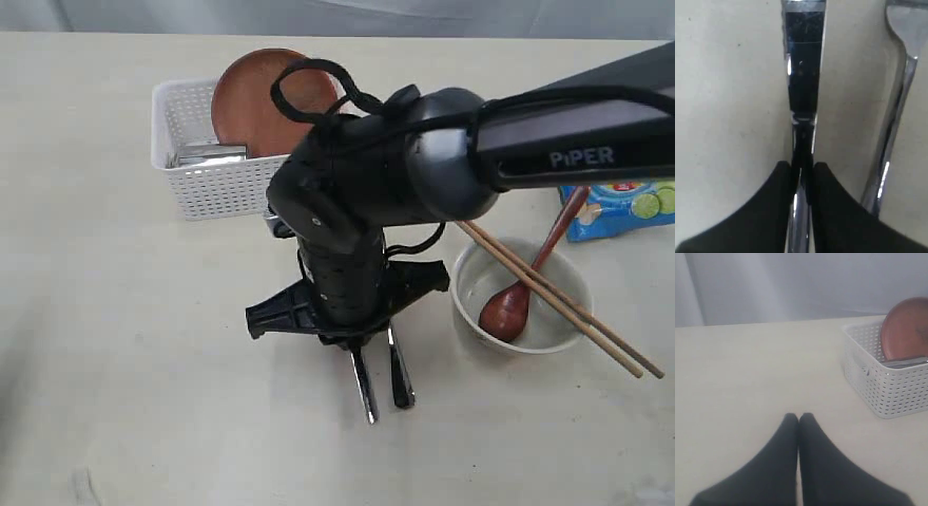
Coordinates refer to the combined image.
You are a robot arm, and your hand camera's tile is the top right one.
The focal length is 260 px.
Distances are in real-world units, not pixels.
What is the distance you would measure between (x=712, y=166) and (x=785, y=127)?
0.041 meters

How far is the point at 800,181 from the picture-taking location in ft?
0.396

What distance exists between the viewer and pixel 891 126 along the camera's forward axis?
13.3 cm

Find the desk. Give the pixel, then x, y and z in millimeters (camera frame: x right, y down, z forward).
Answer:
(705,104), at (-44, -10, 119)

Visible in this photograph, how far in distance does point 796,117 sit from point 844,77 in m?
0.032

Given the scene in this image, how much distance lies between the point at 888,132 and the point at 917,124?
1.5cm

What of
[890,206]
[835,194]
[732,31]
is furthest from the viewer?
[890,206]

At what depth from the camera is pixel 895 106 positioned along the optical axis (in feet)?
0.426

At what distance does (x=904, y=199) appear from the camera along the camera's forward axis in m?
0.147

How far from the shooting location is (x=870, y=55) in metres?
0.121

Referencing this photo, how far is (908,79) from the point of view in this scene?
0.416 feet

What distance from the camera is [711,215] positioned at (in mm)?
136

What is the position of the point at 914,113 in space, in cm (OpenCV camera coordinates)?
(5.7, -0.7, 13.2)

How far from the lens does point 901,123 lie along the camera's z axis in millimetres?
133

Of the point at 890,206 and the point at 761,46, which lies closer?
the point at 761,46

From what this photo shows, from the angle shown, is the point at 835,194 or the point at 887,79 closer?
the point at 835,194

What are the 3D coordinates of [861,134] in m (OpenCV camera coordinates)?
(0.030, 0.004, 0.133)

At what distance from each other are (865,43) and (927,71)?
34 mm
